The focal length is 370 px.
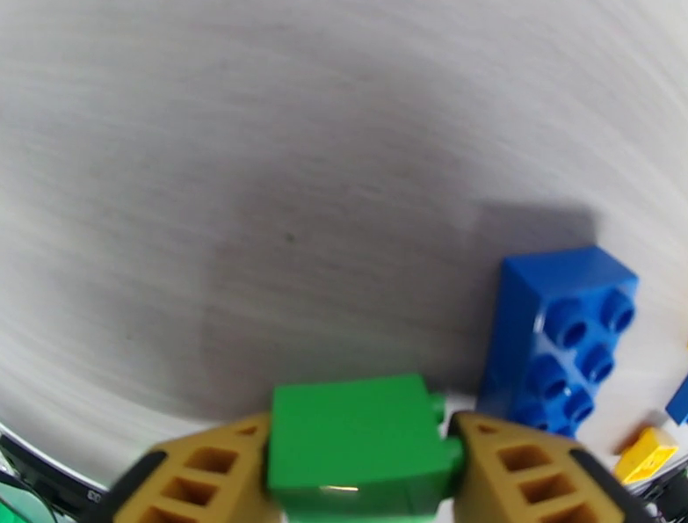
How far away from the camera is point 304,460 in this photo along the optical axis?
6.9 centimetres

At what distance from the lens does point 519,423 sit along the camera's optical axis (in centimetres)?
7.9

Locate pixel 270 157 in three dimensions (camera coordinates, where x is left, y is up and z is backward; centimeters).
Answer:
(1.4, 2.0, -6.8)

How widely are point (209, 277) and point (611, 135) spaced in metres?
0.102

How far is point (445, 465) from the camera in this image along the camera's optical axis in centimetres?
6.5

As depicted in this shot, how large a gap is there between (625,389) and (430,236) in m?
0.126

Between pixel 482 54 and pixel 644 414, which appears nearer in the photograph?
pixel 482 54

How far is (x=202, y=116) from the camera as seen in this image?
6.3cm

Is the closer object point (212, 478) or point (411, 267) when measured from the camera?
point (212, 478)

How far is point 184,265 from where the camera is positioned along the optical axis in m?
0.076

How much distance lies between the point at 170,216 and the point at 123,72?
0.109 ft

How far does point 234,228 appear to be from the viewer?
0.073m

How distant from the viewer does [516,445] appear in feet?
0.219

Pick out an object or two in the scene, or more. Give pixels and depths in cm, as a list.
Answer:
- table (255, 172): 6.9 cm
- green brick (348, 431): 7.6 cm
- blue brick (557, 339): 6.4 cm

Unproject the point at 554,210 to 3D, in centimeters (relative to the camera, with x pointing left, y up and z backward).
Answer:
(-5.0, 1.2, -7.6)

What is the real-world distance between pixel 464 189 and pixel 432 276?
0.021 m

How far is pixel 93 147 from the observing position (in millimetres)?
62

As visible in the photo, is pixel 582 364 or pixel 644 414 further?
pixel 644 414
